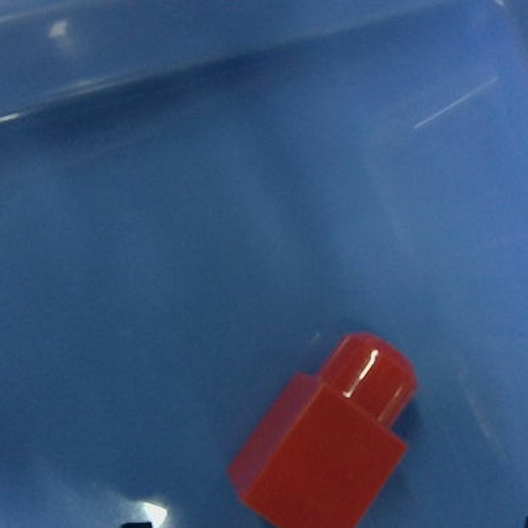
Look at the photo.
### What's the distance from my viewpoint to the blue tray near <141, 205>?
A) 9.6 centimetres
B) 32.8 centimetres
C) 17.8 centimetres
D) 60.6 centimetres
C

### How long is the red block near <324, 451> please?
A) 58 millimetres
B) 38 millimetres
A

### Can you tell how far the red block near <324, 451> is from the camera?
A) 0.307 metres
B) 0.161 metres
B

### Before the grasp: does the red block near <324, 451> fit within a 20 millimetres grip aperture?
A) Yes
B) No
B

